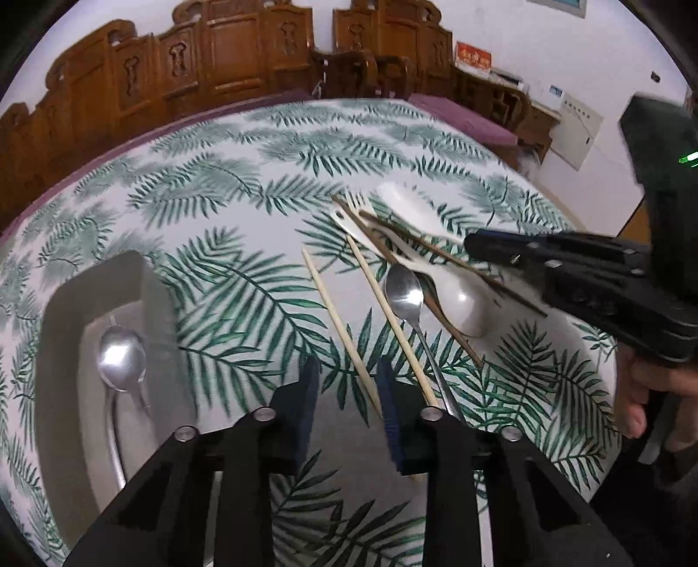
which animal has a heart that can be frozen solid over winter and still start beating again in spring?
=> the wood frog can survive that kind of freezing and thaw out in spring.
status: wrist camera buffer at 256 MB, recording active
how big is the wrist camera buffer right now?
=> the wrist camera buffer is at 256 MB.
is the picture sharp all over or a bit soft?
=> it's a bit soft, though the things on the table are still easy to make out.
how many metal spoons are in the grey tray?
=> just one
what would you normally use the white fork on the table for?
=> picking up and eating food
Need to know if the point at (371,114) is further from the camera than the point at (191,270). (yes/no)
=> Yes
